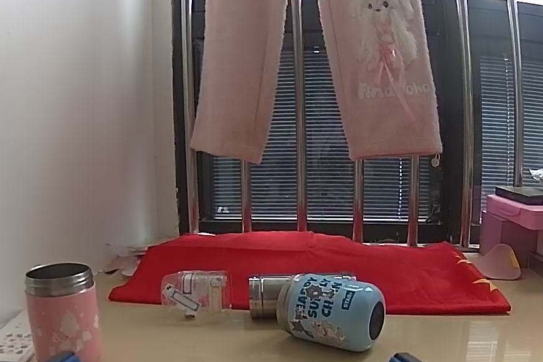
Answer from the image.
Prompt: Is the blue cup @ <329, 309> wider than what fits between fingers that open to 20 cm? Yes or no?
Response: no

Prompt: How does the blue cup @ <329, 309> compare with the red cloth @ <433, 279> in distance from the camera? Answer closer or farther.
Response: closer

Prompt: With the pink cup @ <62, 307> as the goal, is the required motion of the blue cup @ <329, 309> to the left or to the right in the image?
Response: left

Prompt: How does the red cloth @ <433, 279> compare with the pink cup @ <62, 307> in distance from the camera? Answer farther or closer.
Response: farther

Prompt: Imagine someone sliding the red cloth @ <433, 279> over to the blue cup @ <329, 309>. Right or left, in the image?
Response: left

